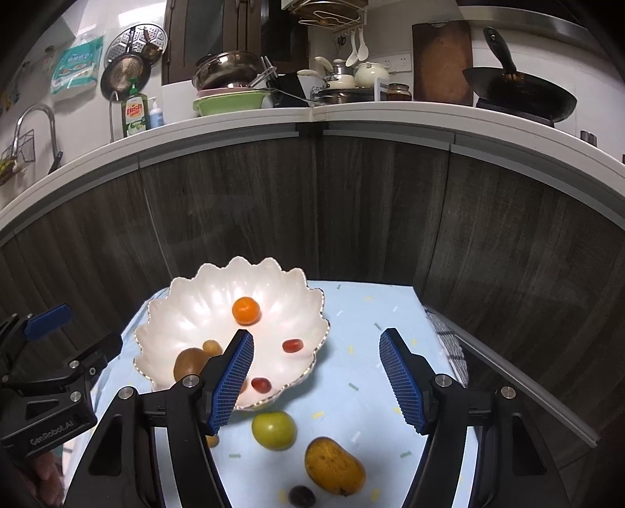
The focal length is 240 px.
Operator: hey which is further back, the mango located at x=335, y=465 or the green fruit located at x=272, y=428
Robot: the green fruit
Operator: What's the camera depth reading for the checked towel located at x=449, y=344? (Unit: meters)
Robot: approximately 0.323 m
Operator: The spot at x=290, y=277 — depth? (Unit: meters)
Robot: approximately 0.385 m
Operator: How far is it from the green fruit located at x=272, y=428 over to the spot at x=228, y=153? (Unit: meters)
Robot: approximately 0.525 m
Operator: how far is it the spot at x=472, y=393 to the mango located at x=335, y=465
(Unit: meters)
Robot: approximately 0.181 m
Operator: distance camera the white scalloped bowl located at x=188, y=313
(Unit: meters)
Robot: approximately 0.365 m
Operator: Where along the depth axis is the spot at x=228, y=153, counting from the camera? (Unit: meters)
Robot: approximately 0.475 m
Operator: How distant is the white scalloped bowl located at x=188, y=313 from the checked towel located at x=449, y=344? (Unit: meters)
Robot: approximately 0.432 m
